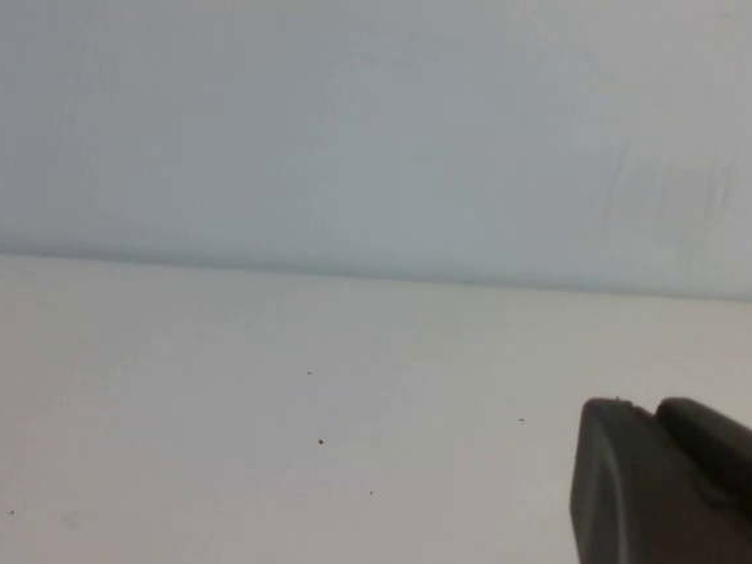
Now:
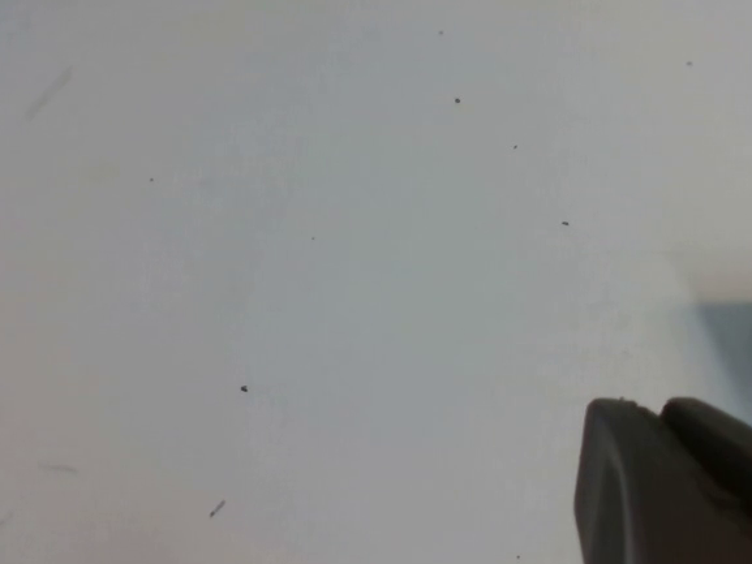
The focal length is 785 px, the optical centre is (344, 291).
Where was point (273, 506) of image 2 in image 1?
out of view
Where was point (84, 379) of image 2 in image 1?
out of view
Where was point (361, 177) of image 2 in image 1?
[235, 538]
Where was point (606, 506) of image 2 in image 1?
on the gripper
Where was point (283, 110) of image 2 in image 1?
[166, 462]
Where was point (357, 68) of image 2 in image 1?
[240, 424]
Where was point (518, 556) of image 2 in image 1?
out of view
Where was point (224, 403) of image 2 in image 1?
out of view
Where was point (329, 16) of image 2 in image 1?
[217, 371]
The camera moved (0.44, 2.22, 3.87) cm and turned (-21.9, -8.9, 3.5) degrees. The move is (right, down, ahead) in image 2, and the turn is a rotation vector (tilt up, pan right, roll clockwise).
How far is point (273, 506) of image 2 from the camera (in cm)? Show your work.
Same point in image 1: out of view, so can't triangulate
Estimated depth ≈ 24.9 cm
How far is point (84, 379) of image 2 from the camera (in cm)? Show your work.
Same point in image 1: out of view, so can't triangulate
Estimated depth ≈ 29.4 cm
